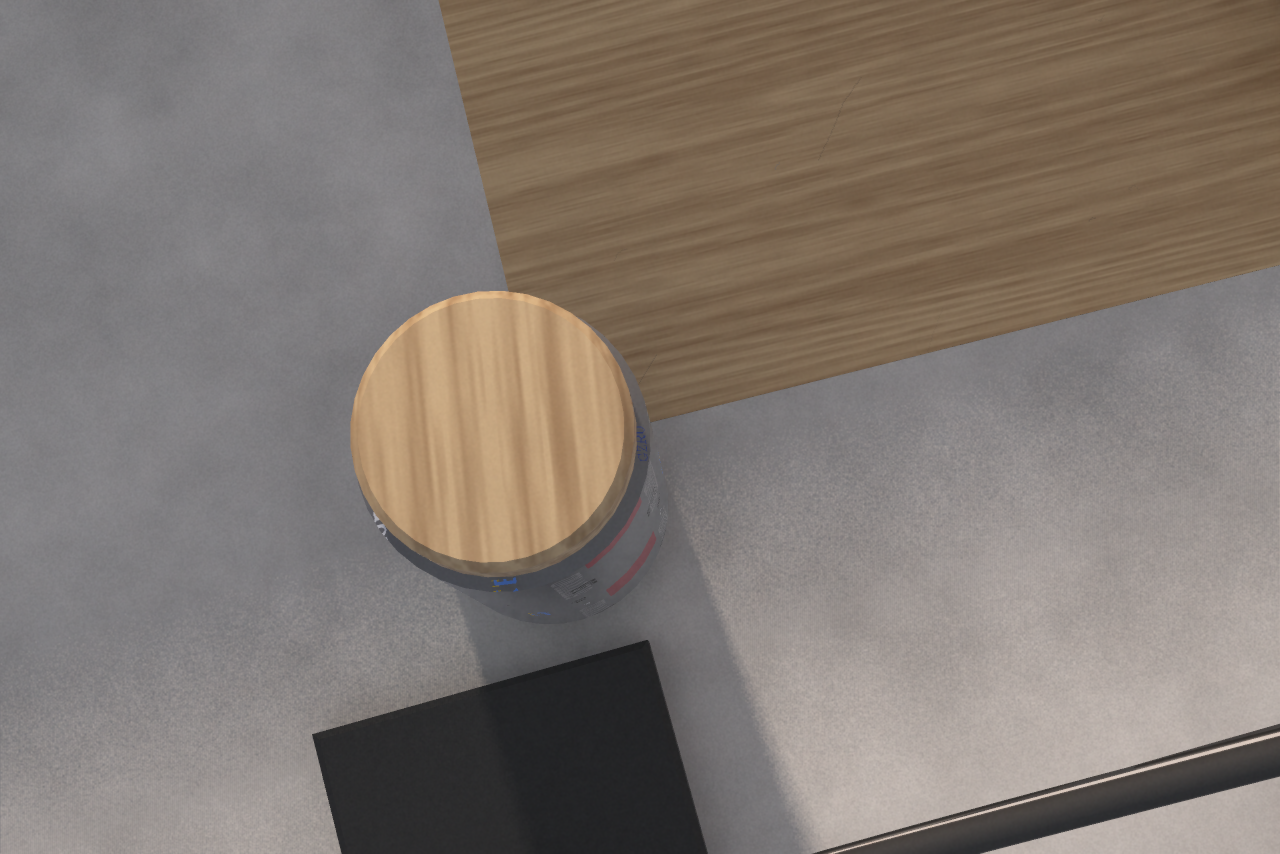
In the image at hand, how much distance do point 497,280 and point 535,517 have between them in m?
0.169

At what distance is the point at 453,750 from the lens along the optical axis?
0.545 m

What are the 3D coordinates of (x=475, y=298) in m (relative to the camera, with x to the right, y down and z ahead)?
(-0.035, -0.027, 0.431)

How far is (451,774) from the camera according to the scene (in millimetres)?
544

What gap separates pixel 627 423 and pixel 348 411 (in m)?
0.170

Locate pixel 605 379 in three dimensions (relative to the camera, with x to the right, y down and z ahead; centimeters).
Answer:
(-0.7, -1.0, 42.7)

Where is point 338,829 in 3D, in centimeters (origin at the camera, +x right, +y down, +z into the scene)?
(-8.0, 10.7, 54.4)

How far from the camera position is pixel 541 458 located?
0.425 metres

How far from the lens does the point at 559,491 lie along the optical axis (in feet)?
1.390

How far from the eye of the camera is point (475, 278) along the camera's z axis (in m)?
0.580

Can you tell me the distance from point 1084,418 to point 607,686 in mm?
152

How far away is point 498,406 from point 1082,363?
0.684ft

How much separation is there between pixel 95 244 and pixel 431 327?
0.641 feet

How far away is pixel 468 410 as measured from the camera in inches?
16.82

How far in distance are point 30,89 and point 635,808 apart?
0.893 feet

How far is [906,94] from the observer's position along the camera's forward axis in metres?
0.582

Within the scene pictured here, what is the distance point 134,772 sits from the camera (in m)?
0.563

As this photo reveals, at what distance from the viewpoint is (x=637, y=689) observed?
21.46 inches
